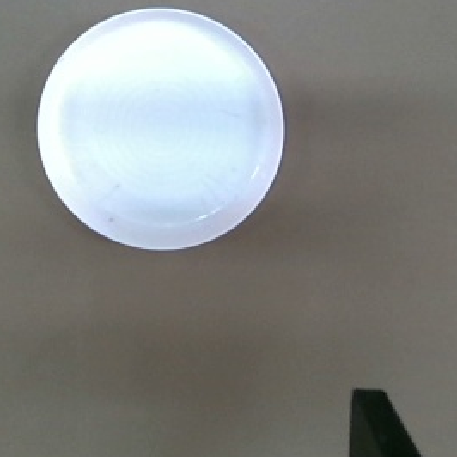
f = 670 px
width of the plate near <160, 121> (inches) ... 7.3
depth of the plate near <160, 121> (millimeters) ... 512
